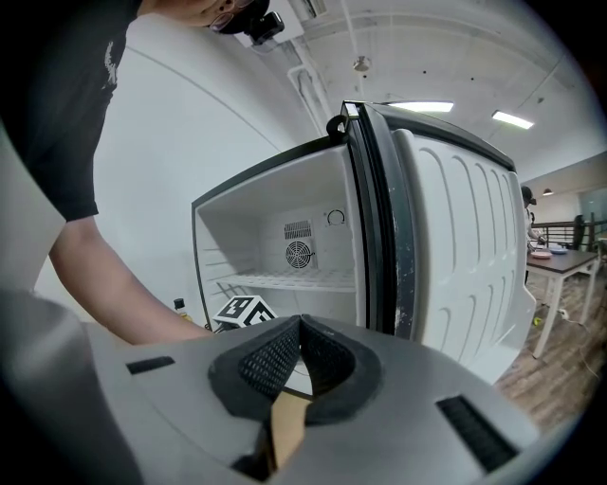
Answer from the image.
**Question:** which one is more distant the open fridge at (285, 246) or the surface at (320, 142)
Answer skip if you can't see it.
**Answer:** the open fridge at (285, 246)

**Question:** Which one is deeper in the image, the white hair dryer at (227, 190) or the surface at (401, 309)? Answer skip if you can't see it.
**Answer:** skip

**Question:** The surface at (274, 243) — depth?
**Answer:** approx. 43.3 centimetres

